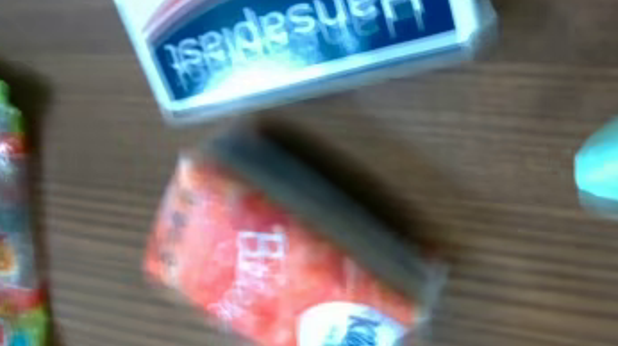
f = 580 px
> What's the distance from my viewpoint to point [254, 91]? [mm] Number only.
138
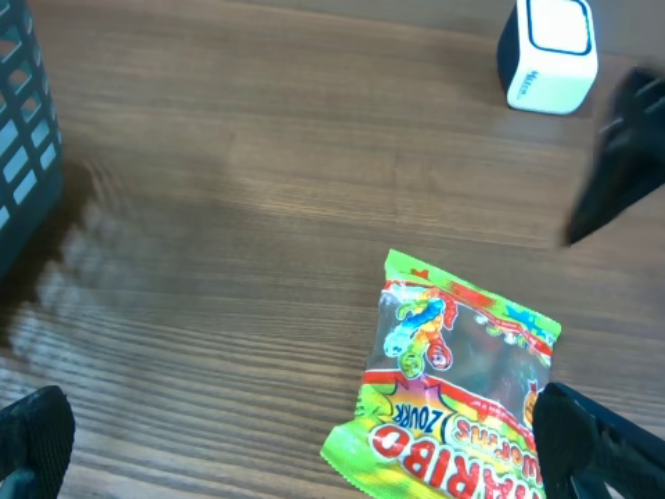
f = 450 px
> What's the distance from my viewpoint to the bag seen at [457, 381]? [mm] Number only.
281
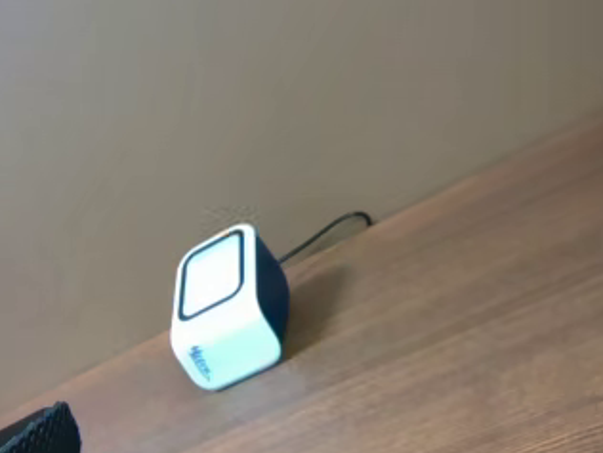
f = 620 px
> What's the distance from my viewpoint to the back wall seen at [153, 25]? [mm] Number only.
576
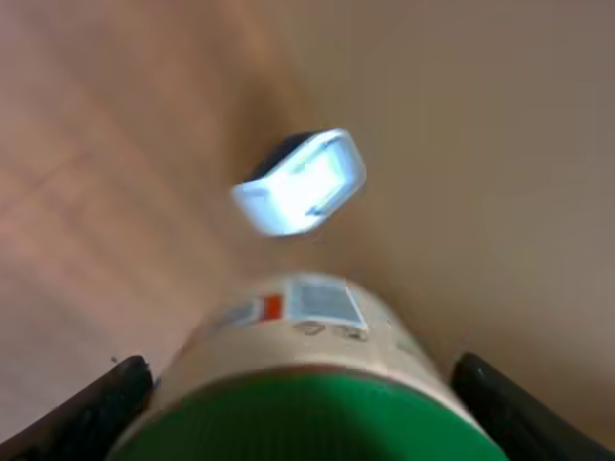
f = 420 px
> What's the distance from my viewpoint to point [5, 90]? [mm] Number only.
330
